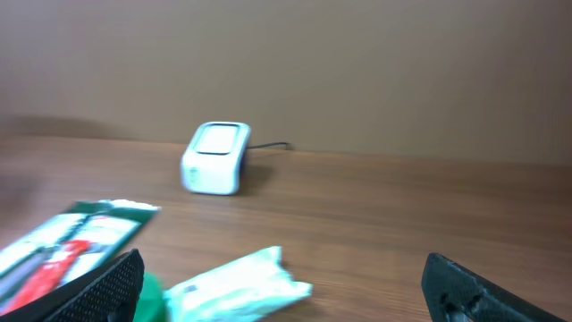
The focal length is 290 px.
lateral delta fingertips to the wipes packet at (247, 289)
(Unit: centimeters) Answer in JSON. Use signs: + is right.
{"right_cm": -3.4}

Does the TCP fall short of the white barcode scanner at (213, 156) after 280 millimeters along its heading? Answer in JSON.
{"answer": true}

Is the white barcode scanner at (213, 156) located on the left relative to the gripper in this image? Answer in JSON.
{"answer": true}

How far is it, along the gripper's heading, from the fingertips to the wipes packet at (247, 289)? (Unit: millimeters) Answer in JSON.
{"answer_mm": 122}

